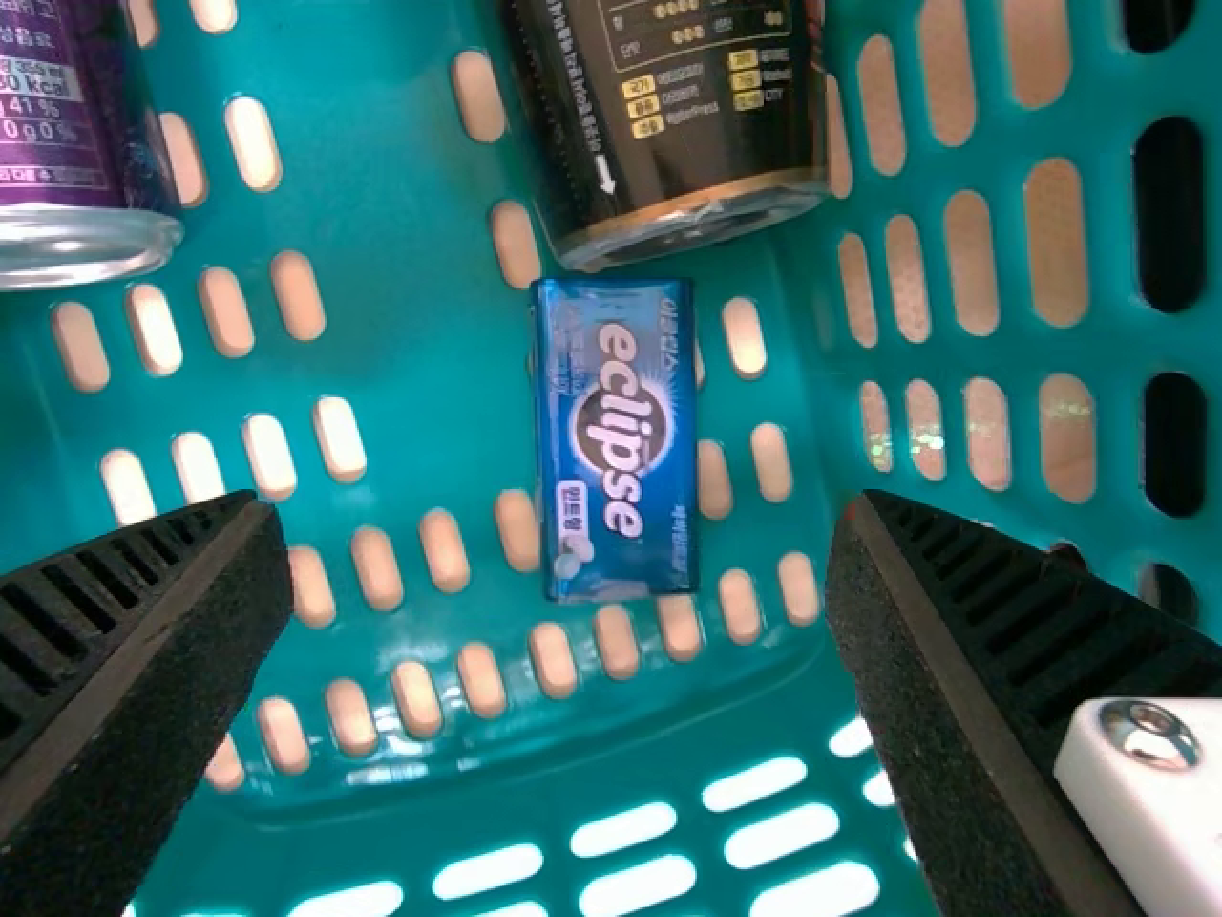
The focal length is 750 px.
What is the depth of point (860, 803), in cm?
16.6
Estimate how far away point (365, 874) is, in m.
0.18
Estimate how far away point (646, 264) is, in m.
0.19
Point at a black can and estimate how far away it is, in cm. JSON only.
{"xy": [678, 104], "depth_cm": 13.1}
